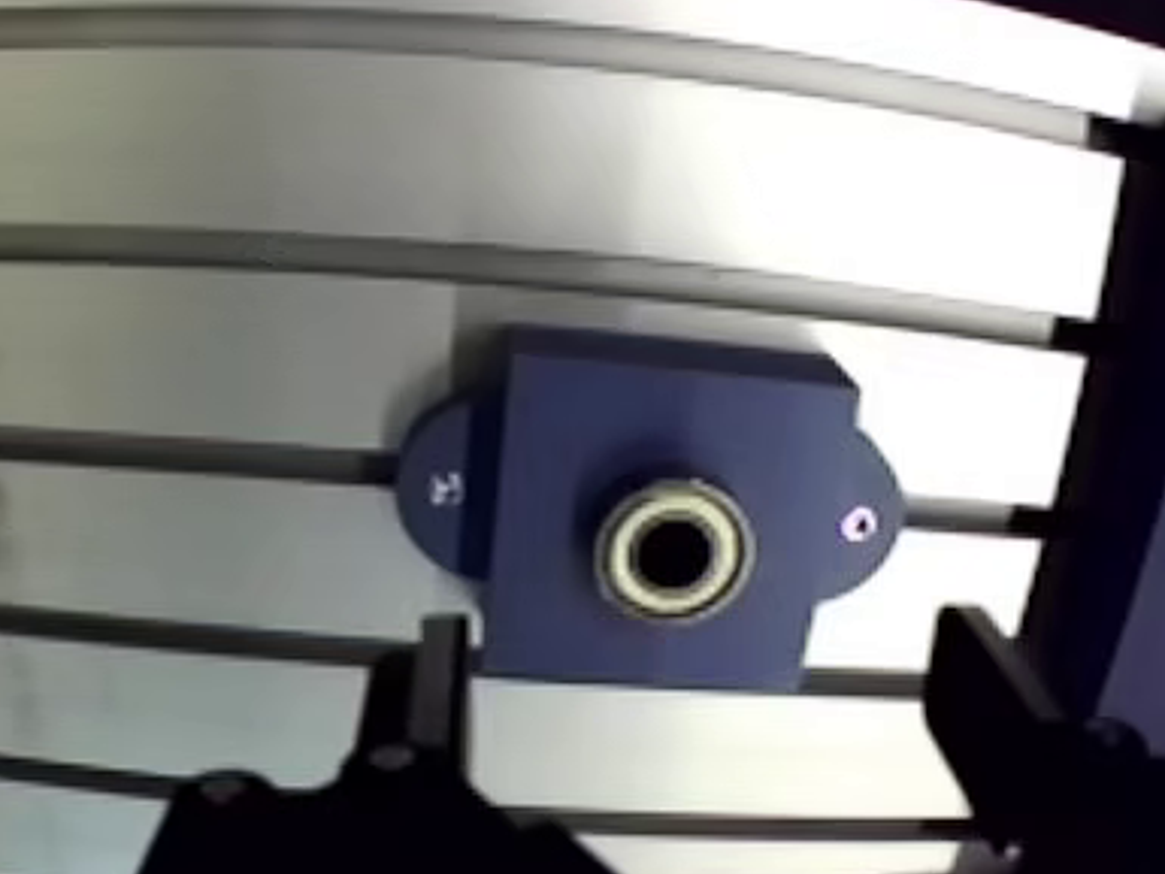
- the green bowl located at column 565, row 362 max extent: no green bowl visible
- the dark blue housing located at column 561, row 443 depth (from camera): 0.239 m
